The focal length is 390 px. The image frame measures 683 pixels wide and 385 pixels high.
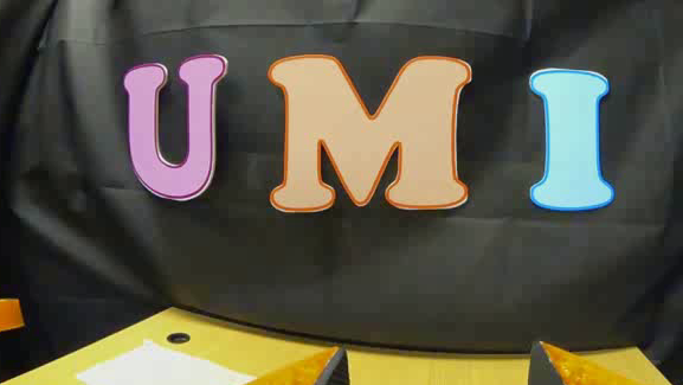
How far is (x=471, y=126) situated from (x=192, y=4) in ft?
2.017

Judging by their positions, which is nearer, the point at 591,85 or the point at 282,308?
the point at 591,85

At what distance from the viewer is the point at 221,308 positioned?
0.706 m

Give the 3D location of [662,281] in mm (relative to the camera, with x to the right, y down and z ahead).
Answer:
(599, 204, 511)

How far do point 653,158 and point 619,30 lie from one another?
0.946ft

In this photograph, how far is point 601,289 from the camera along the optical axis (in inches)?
21.05

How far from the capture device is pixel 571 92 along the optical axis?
1.733 ft

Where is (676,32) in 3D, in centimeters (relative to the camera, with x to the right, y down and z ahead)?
(64.3, -38.1, 46.8)

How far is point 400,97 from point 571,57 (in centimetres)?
31.6

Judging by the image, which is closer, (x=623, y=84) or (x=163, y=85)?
(x=623, y=84)

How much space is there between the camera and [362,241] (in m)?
0.618

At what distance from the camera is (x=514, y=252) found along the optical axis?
56.4cm

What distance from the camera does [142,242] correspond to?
2.310 ft

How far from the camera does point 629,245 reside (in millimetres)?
516

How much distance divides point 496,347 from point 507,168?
37.5cm

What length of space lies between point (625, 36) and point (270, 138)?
2.246 ft

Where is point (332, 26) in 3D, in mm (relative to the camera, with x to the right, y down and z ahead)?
(-31, -316, 590)

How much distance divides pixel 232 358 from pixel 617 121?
826 mm

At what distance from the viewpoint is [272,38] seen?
610 millimetres

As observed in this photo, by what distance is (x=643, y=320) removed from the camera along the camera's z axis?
52.7 cm

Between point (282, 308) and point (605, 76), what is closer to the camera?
point (605, 76)
